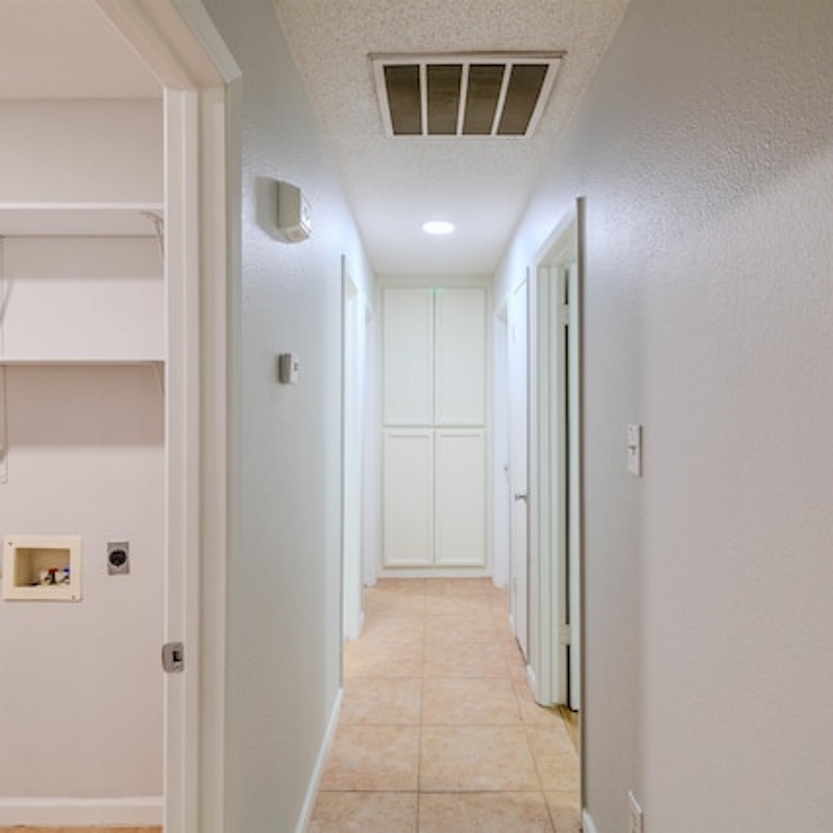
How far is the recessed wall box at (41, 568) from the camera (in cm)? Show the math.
Opposite edges: (1, 569), (81, 569)
Real size: about 26.7 cm
Size in pixels = 81 - 1 = 80 px
Focal length: about 580 px
Depth = focal length * real size / size in pixels = 580 * 26.7 / 80 = 193.6 cm
